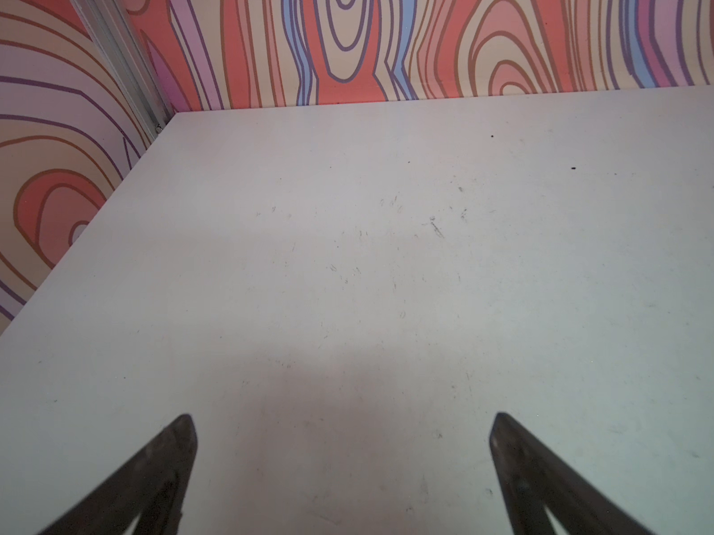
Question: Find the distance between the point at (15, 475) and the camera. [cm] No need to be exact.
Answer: 15 cm

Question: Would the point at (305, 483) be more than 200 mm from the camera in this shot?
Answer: no

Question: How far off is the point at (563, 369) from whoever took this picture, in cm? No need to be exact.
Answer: 17 cm

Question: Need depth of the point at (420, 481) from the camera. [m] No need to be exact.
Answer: 0.14 m

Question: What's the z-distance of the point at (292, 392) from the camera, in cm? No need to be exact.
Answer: 17 cm

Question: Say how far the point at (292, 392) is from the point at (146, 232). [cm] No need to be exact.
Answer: 19 cm

